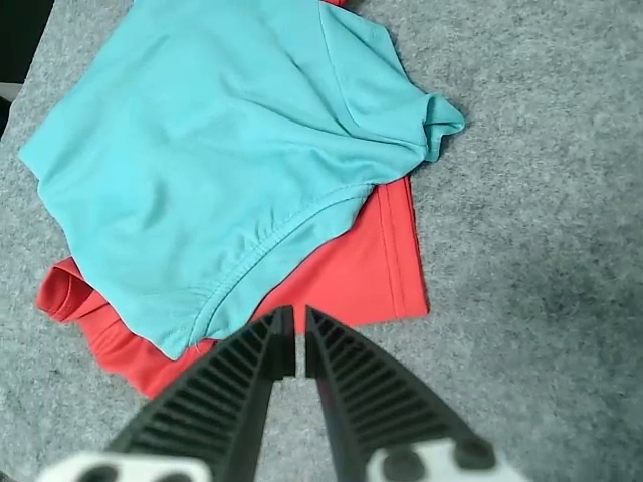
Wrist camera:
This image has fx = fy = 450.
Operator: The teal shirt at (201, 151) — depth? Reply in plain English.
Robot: The teal shirt at (201, 151) lies at roughly 29.7 centimetres from the camera.
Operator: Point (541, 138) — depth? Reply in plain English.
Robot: Point (541, 138) lies at roughly 24.9 centimetres from the camera.
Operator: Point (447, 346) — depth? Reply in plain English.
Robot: Point (447, 346) lies at roughly 23.9 centimetres from the camera.
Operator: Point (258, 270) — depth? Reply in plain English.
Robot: Point (258, 270) lies at roughly 27.5 centimetres from the camera.
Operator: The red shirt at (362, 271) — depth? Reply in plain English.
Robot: The red shirt at (362, 271) lies at roughly 26.2 centimetres from the camera.
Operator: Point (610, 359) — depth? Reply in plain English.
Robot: Point (610, 359) lies at roughly 21.4 centimetres from the camera.
